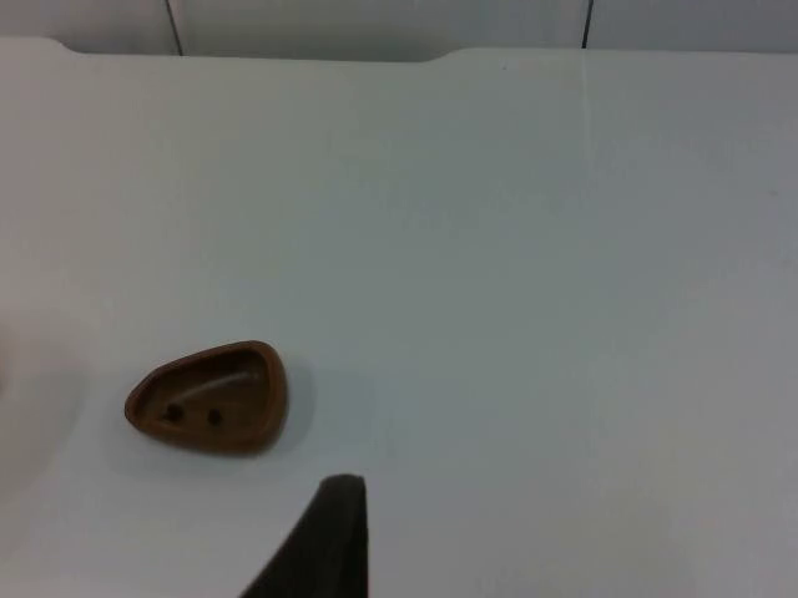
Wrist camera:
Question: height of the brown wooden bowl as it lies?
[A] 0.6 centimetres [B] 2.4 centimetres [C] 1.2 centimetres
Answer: B

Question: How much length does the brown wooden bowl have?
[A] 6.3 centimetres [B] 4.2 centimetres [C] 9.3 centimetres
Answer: C

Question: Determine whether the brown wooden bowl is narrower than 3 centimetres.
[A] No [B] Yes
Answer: A

